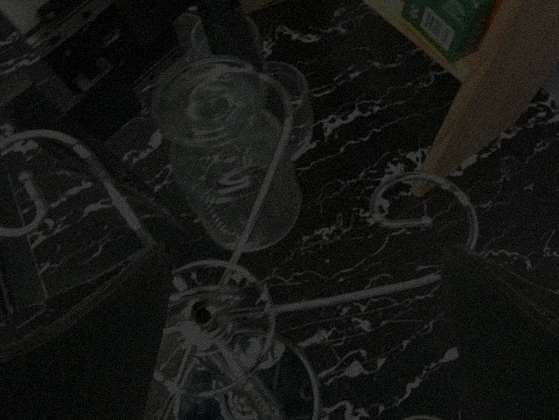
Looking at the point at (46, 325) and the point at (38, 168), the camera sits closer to the point at (46, 325).
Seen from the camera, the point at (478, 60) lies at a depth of 40 cm.
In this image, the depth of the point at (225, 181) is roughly 26 cm.
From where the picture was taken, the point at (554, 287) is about 55 cm away.
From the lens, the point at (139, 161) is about 63 cm away.
